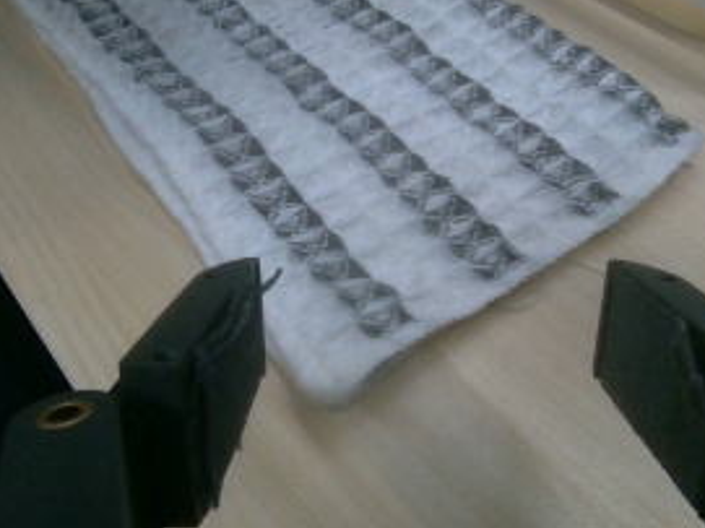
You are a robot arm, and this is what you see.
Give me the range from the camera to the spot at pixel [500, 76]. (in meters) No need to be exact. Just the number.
0.18
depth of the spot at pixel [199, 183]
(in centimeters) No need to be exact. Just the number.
17
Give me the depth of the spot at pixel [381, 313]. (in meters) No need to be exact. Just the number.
0.14
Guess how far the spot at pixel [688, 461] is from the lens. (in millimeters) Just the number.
74
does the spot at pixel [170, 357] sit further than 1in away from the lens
yes
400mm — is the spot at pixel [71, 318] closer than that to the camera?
yes
